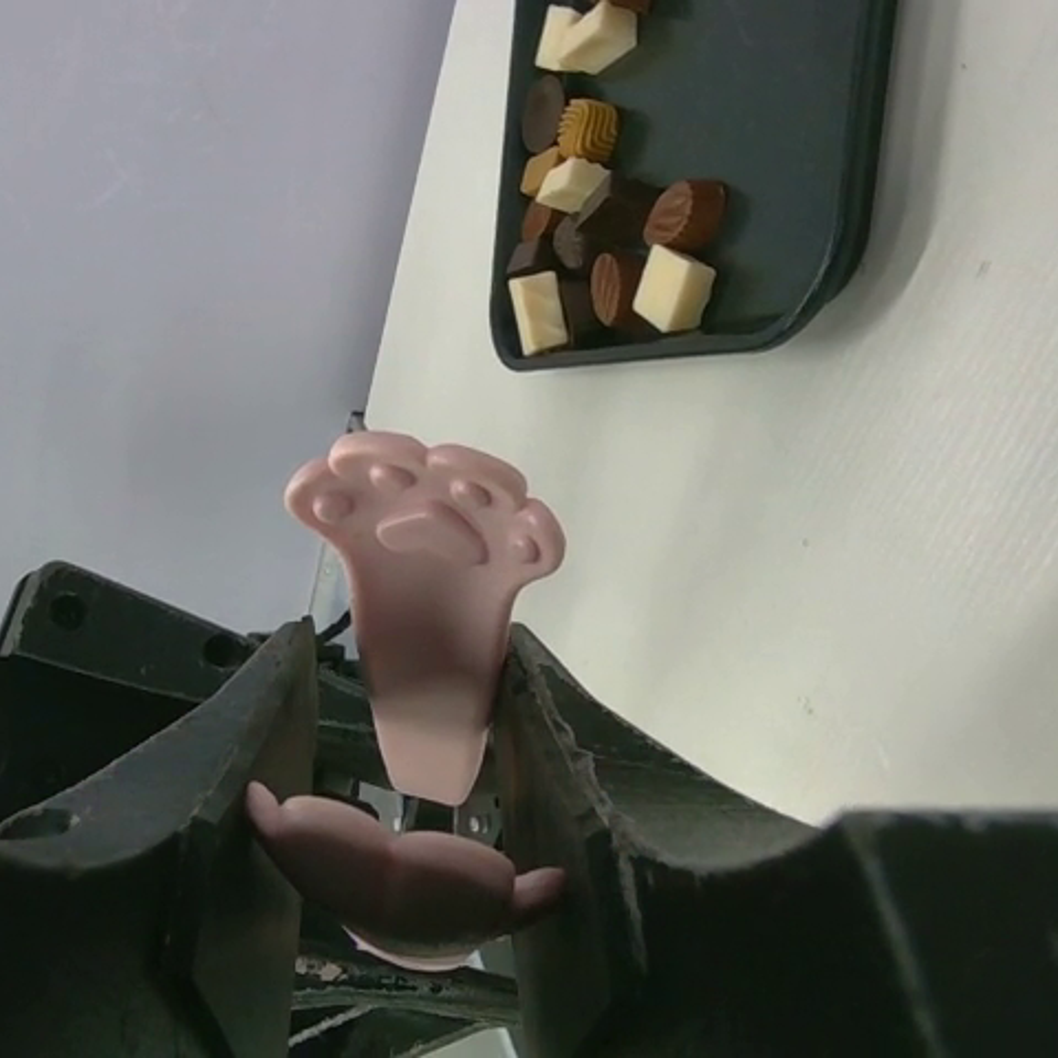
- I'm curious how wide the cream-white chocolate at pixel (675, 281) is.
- 1.1 in
